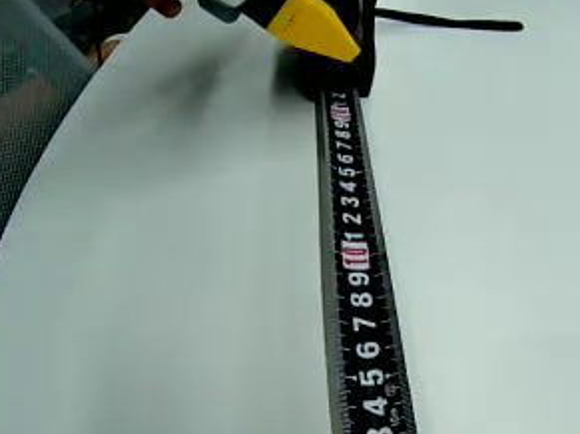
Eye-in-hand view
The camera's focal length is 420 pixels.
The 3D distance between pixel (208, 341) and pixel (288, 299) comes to 3.7 cm.
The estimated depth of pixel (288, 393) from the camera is 14.3 cm.
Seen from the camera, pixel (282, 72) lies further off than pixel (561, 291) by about 14.5 cm.
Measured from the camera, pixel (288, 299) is 16.8 cm away.
